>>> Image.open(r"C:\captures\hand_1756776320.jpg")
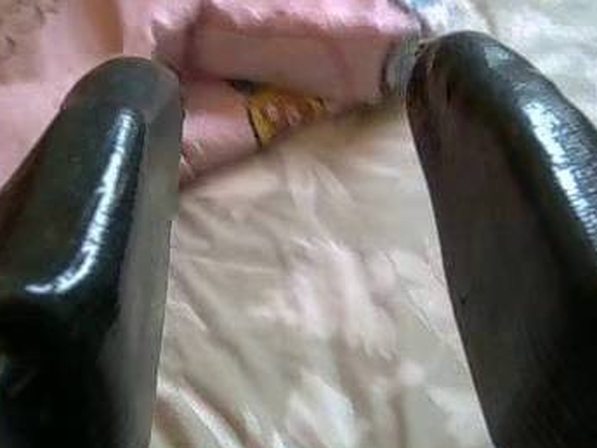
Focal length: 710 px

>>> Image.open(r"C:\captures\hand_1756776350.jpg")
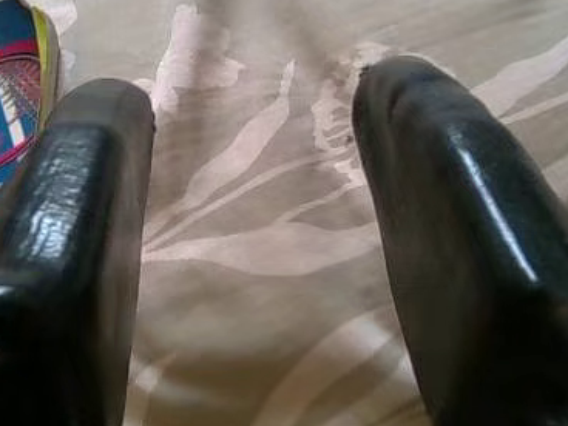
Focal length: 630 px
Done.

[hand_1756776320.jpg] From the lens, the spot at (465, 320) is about 0.089 m away.
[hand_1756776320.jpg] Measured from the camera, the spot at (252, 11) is 0.534 m away.
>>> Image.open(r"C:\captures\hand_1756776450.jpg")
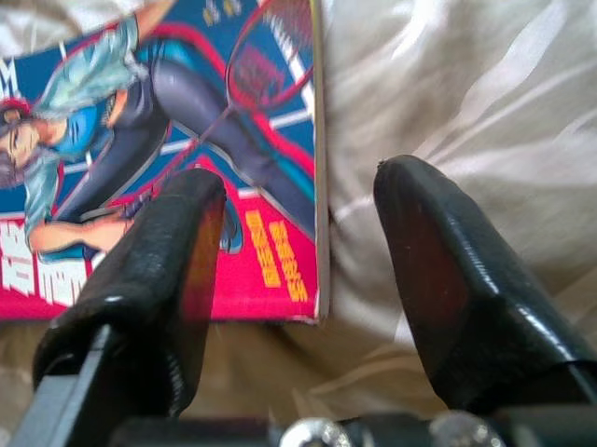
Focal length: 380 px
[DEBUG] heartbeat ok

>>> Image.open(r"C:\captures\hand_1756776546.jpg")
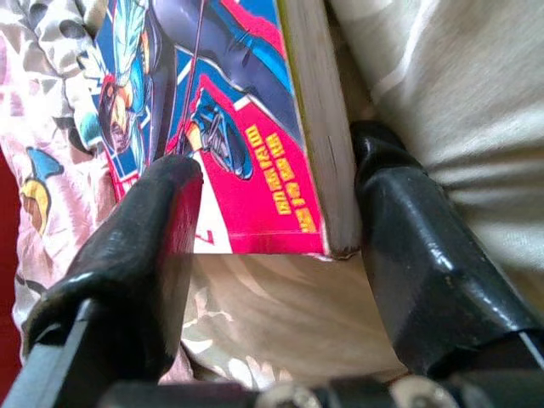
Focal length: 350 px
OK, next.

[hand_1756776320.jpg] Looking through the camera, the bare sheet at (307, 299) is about 0.468 m away.
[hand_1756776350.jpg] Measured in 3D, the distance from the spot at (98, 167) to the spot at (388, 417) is 0.167 m.
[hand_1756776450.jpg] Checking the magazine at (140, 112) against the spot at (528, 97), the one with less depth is the spot at (528, 97).
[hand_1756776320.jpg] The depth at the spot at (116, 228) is 0.067 m.
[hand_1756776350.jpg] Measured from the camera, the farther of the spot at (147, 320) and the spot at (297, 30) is the spot at (297, 30).
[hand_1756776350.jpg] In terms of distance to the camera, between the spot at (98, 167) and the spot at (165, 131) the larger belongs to the spot at (165, 131).
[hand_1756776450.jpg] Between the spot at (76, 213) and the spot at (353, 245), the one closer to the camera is the spot at (353, 245).
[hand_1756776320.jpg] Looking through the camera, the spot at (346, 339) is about 0.450 m away.
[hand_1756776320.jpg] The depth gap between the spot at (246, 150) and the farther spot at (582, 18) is 0.170 m.
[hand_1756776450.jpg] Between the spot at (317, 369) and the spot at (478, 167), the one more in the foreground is the spot at (478, 167).
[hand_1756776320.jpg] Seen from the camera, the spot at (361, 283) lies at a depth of 0.480 m.
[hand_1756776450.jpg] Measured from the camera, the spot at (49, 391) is 0.057 m away.
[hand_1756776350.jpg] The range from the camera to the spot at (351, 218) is 0.215 m.
